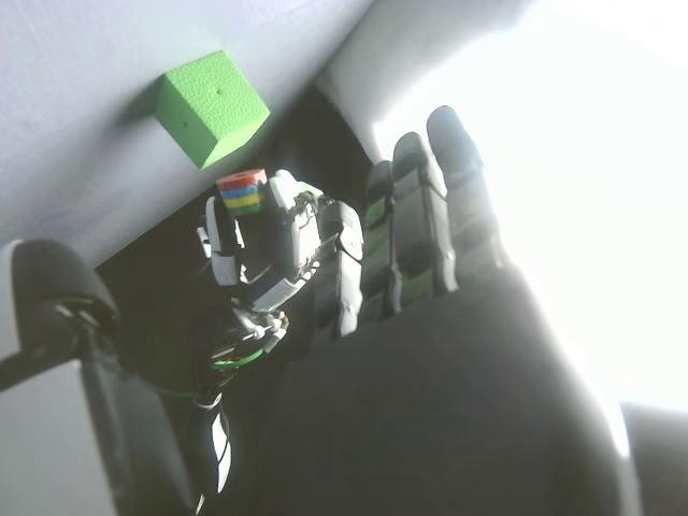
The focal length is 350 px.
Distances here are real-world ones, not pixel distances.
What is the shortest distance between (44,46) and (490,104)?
0.441 m

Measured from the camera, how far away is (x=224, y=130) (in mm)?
284

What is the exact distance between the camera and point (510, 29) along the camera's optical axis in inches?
14.90

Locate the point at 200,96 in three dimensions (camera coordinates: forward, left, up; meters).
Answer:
(0.277, 0.132, 0.140)

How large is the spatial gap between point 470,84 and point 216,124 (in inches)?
12.79

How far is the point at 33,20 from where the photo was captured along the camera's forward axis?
15.3cm

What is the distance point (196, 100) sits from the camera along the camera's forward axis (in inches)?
10.81

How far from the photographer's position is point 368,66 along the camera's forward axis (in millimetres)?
509

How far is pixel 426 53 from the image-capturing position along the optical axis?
1.470ft

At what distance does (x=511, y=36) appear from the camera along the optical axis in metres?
0.384

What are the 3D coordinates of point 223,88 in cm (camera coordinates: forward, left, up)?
(29.1, 11.9, 15.3)

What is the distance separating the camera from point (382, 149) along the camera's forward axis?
62.6 cm

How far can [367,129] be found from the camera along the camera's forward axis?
609 millimetres

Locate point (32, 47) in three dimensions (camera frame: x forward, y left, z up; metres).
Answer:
(0.164, 0.162, 0.110)
